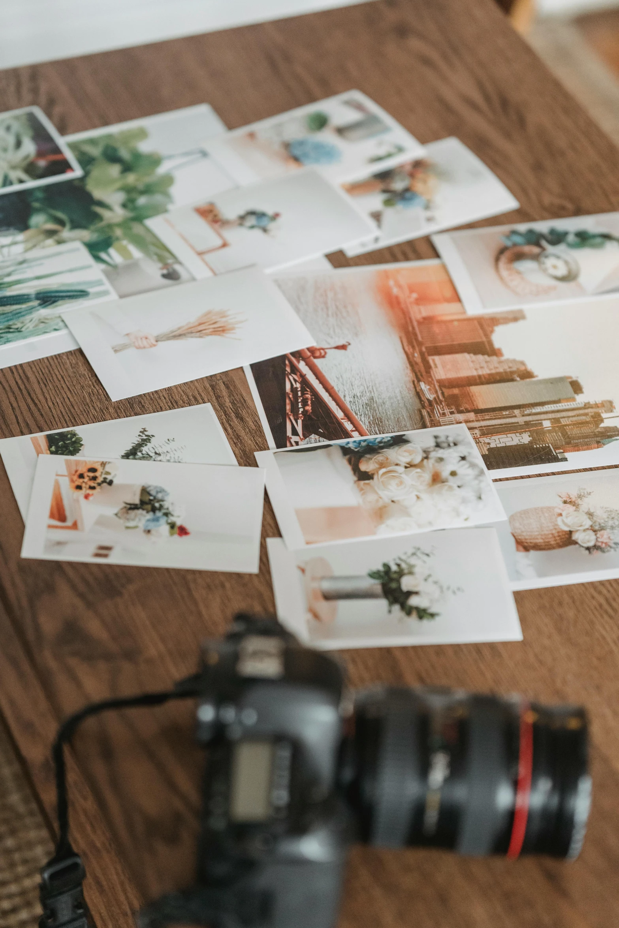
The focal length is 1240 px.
**Question:** What's the z-distance of the red ring on lens @ (x=522, y=782) from the camera? (in centimetres) Number only.
**Answer:** 61.5

**Question:** Tell me the distance between the camera and the photo of white rose bouquet @ (x=380, y=485). (in centimetres) Number only.
**Answer:** 78.3

**Question:** How much distance lies between the printed photograph @ (x=187, y=332) and the photo of floral centerpiece @ (x=396, y=590), point to point? (in centimetres) Number only.
**Answer:** 24.8

**Question:** Does the printed photograph @ (x=187, y=332) lie beyond 160 centimetres of the camera? Answer yes or no.
**Answer:** no

**Question:** Tell me the distance between the photo of white rose bouquet @ (x=380, y=485) and the camera lens @ (x=469, y=773). (in centimetres) Number only.
**Answer:** 22.2

**Question:** Now determine: the photo of floral centerpiece @ (x=396, y=590) or the camera lens @ (x=469, y=773), which is farther from the camera?
**Answer:** photo of floral centerpiece

**Question:** How far back from the lens is point (x=157, y=92)? (in centimetres) Number only.
**Answer:** 104.7

**Question:** Report the depth value at point (x=133, y=511). (in centimetres) Number only.
**Answer:** 76.4

